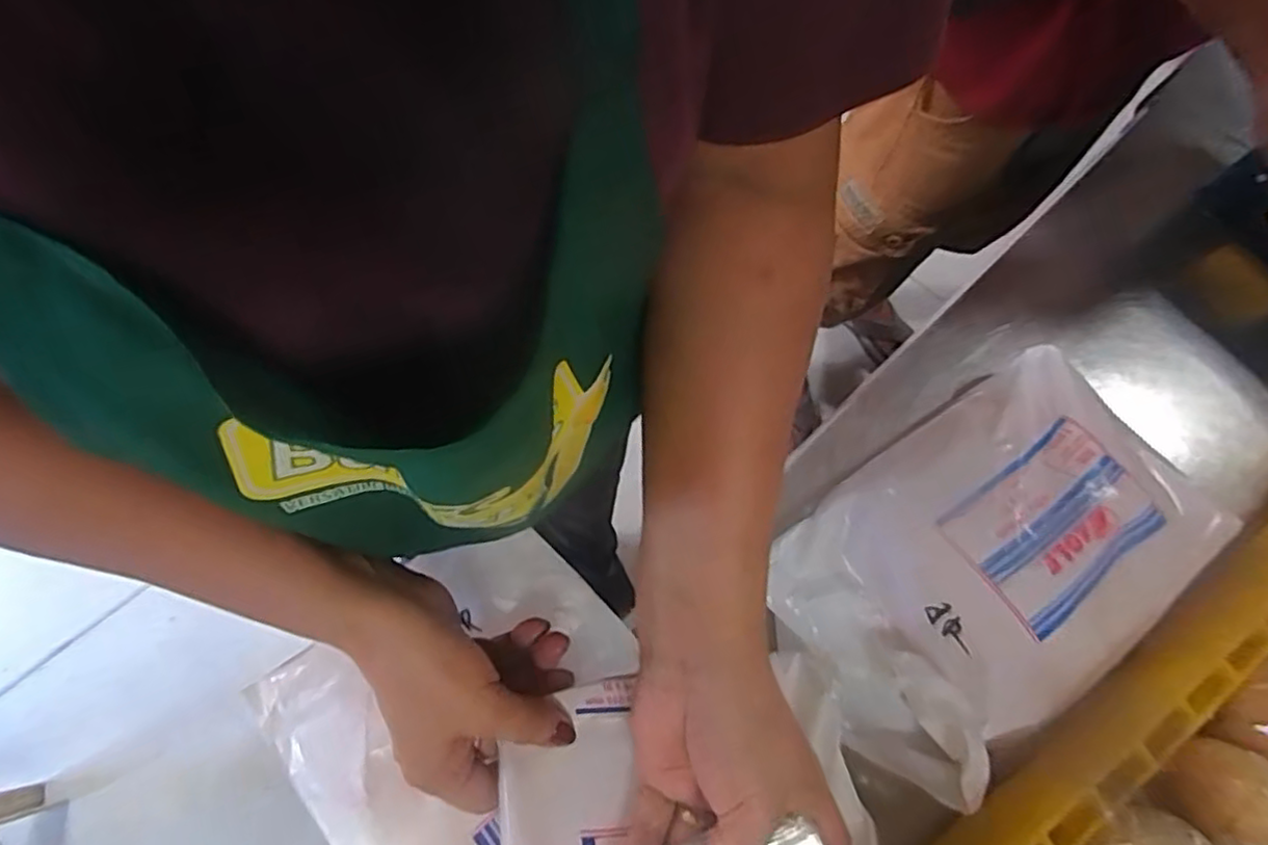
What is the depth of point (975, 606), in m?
0.376
